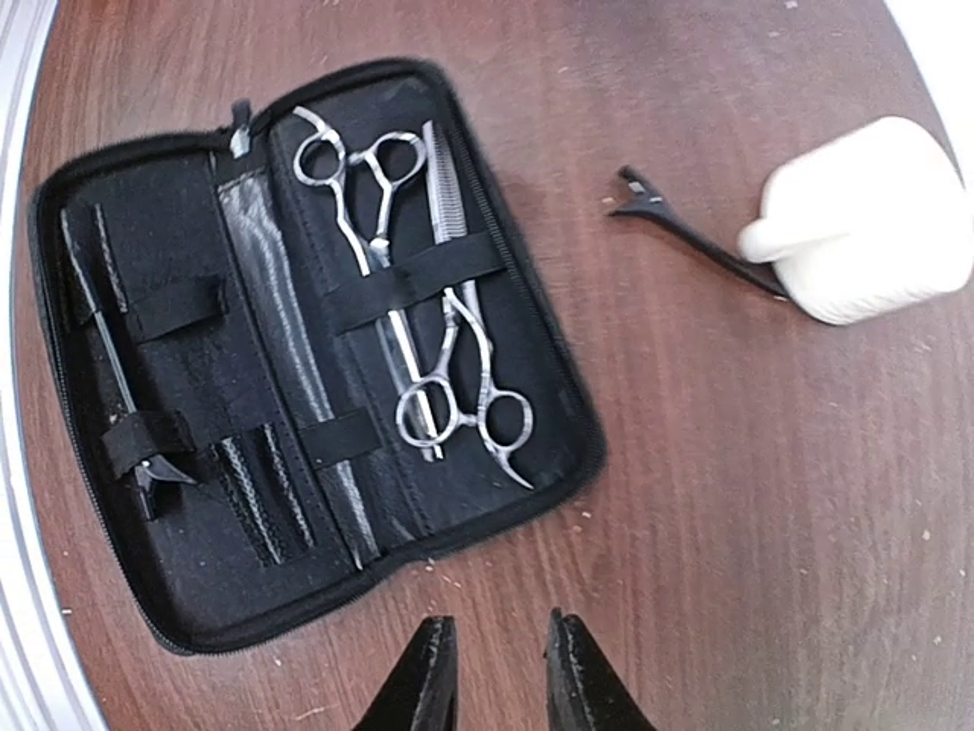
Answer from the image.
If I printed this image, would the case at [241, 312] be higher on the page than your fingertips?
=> Yes.
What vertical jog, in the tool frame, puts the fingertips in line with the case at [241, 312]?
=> It's 26 millimeters up in the gripper's frame.
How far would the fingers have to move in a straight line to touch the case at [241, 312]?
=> The gap is 169 millimeters.
